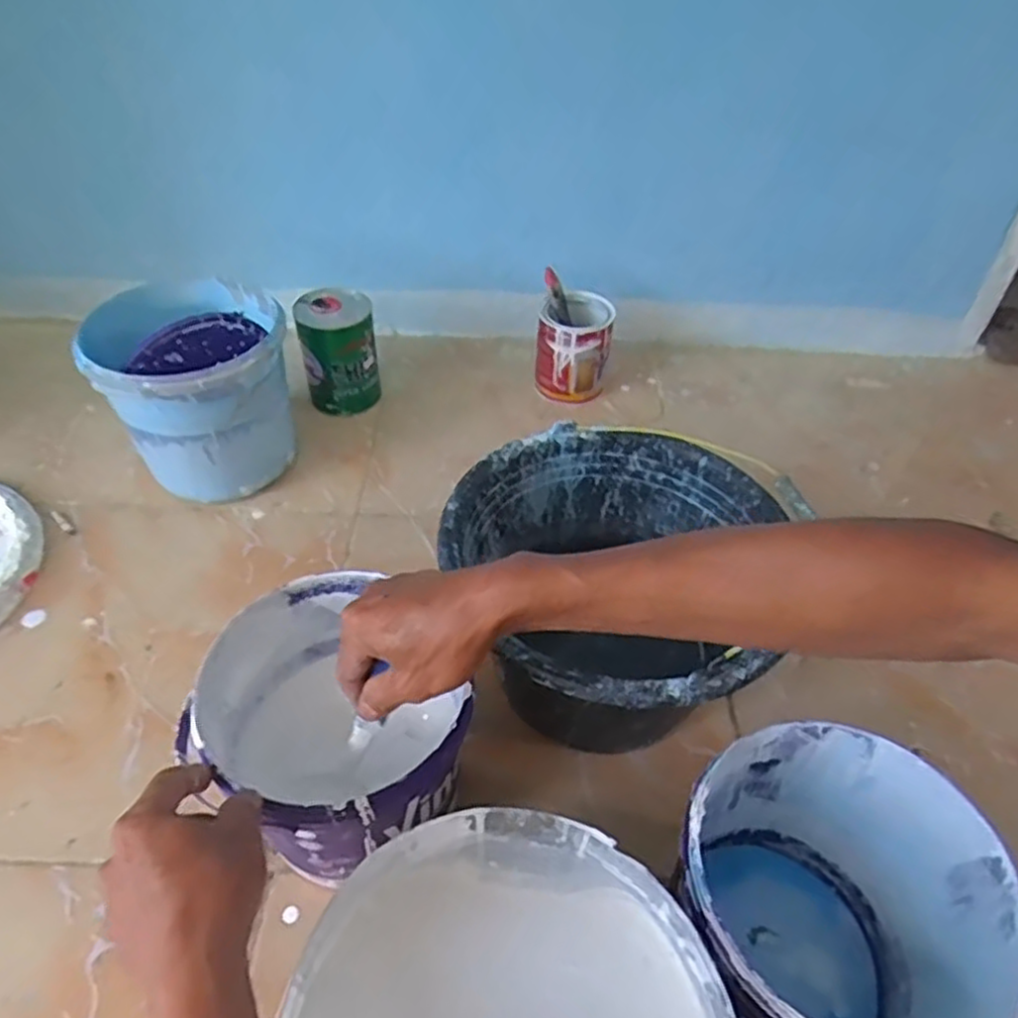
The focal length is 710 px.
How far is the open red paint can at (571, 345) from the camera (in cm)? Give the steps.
Edge pixels: (574, 290), (574, 403)
Real span: about 15.9 cm
Apparent span = 403 - 290 = 113 px
Distance from the camera = focal length * real span / apparent span = 710 * 15.9 / 113 = 99.9 cm
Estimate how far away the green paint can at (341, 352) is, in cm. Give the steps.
Edge pixels: (329, 288), (344, 415)
Real span: about 17.3 cm
Apparent span = sqrt((344 - 329)^2 + (415 - 288)^2) = 128 px
Distance from the camera = focal length * real span / apparent span = 710 * 17.3 / 128 = 96.0 cm
